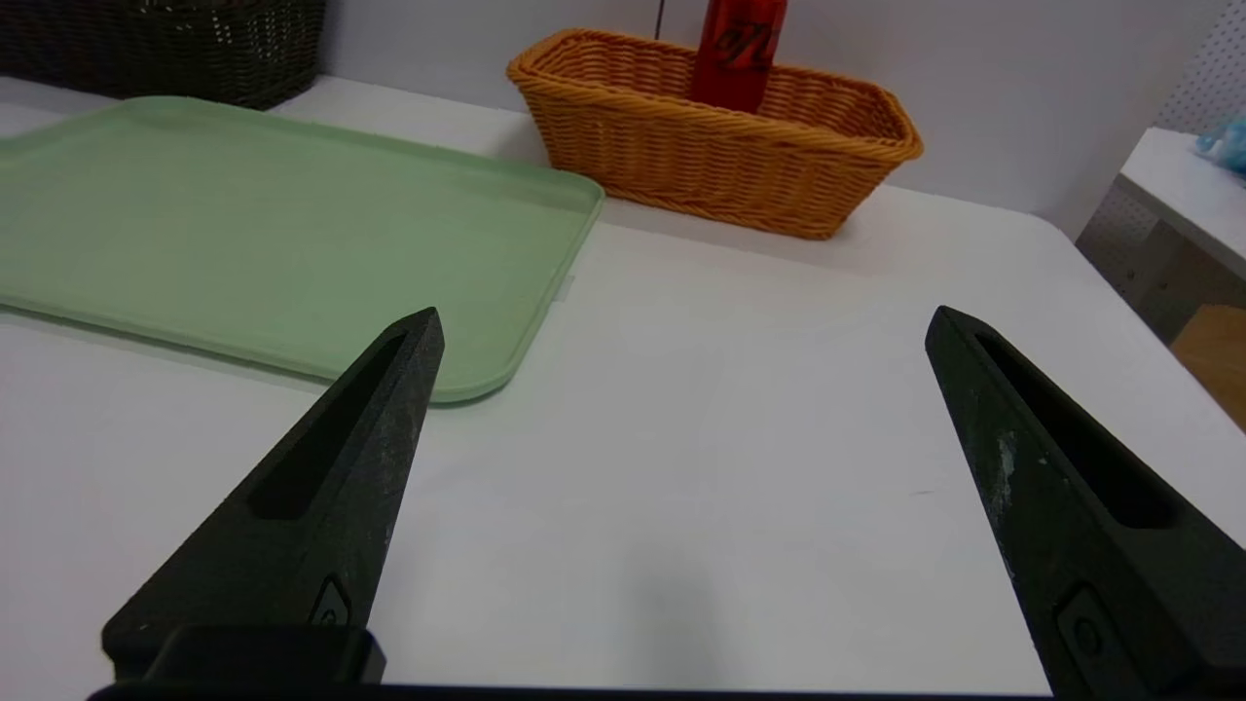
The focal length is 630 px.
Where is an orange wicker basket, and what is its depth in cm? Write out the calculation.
Pixel: (776, 168)
Endpoints: (524, 98), (891, 170)
Apparent size = √((891 − 524)² + (170 − 98)²) = 374 px
Physical size ≈ 25.3 cm
Distance from the camera = focal length × physical size ÷ apparent size = 630 × 25.3 ÷ 374 = 42.6 cm
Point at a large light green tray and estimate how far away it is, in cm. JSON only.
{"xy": [236, 232], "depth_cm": 37.5}
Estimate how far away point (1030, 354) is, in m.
0.39
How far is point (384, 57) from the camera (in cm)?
62.4
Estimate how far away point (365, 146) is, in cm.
49.5
